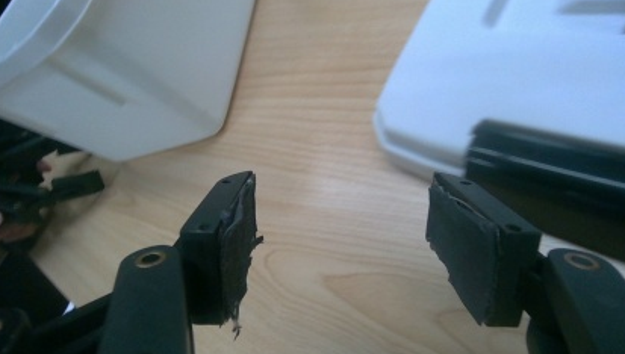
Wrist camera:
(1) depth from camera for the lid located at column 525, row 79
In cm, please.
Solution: I'd estimate 12.8 cm.
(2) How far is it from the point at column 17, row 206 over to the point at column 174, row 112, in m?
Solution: roughly 0.186 m
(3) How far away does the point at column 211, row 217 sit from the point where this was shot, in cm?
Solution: The depth is 7.4 cm.
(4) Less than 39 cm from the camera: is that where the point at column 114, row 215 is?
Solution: Yes
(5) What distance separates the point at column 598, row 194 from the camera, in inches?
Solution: 4.1 in or so.
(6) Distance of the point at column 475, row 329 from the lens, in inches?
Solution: 5.2 in, roughly.
